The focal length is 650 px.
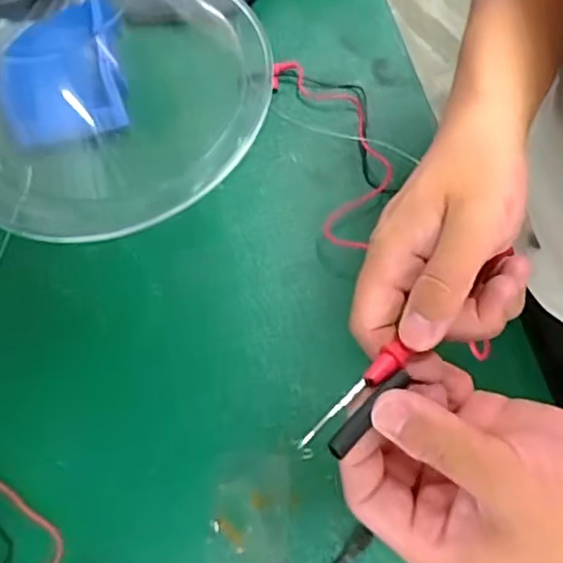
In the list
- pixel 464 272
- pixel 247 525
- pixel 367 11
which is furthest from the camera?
pixel 367 11

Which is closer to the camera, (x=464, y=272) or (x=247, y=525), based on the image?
(x=464, y=272)

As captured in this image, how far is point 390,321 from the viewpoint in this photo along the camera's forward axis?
307 mm

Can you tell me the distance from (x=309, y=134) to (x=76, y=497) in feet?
1.347

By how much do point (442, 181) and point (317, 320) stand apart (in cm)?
41.9

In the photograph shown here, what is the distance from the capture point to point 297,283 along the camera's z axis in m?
0.697

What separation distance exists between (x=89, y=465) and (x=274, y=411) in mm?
173

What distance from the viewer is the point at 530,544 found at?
271 mm

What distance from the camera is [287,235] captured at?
27.27 inches

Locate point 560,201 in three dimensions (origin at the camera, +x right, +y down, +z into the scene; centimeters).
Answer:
(17.2, -4.8, 37.7)

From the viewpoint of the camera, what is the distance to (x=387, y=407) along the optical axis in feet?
0.921

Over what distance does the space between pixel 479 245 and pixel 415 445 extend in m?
0.086

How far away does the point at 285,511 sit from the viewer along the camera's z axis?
66.1 cm

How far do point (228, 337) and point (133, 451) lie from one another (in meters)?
0.131

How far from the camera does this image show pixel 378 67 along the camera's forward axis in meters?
0.735

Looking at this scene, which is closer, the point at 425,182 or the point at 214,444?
the point at 425,182

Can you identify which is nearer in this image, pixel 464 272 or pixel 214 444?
pixel 464 272

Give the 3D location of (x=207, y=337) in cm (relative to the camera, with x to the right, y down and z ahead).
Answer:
(-6.9, 4.8, 70.2)

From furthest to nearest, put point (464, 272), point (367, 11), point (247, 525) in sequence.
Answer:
1. point (367, 11)
2. point (247, 525)
3. point (464, 272)

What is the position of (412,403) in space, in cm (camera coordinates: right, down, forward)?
(5.5, 4.7, 27.8)

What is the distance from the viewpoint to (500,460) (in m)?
0.270

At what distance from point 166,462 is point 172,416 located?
0.039 metres

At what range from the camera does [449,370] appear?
30.9 cm
